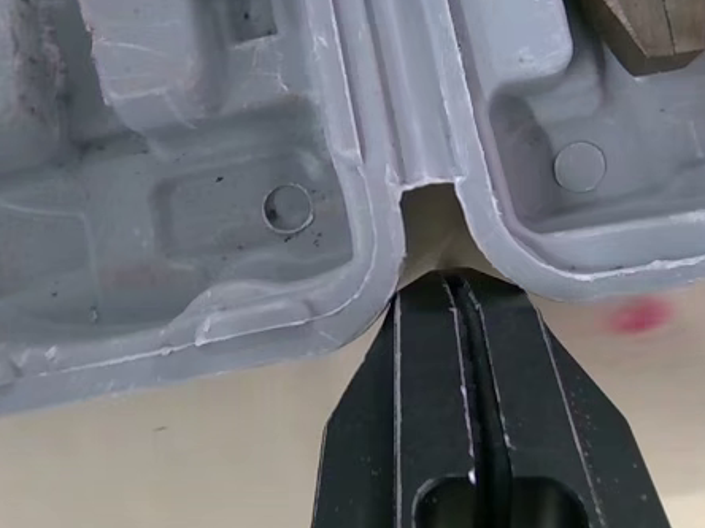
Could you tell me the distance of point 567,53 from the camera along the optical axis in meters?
0.087

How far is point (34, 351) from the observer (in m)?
0.093

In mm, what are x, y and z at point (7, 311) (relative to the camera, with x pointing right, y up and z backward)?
(-57, -8, -107)

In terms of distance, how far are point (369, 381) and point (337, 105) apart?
1.58 inches

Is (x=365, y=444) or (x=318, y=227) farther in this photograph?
(x=318, y=227)

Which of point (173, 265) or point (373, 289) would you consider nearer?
point (373, 289)

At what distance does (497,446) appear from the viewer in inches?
2.37

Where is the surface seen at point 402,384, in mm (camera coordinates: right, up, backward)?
(5, -13, -68)

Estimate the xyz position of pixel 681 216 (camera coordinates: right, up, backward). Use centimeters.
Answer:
(4.4, 0.6, -8.0)

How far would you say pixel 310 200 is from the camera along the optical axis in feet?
0.326

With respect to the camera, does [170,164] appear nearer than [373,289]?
No

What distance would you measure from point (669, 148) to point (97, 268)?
9.4cm

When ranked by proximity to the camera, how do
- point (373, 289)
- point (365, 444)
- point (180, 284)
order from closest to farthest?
point (365, 444)
point (373, 289)
point (180, 284)

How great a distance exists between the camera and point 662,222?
0.263 feet

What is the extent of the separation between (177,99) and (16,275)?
0.138 feet

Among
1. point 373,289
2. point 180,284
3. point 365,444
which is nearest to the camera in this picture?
point 365,444

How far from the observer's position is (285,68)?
3.74 inches

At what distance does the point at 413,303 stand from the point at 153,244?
47 millimetres

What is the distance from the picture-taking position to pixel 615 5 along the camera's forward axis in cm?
8.6

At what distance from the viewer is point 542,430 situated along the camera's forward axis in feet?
0.198

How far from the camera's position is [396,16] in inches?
3.51

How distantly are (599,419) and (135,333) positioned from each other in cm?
6.4
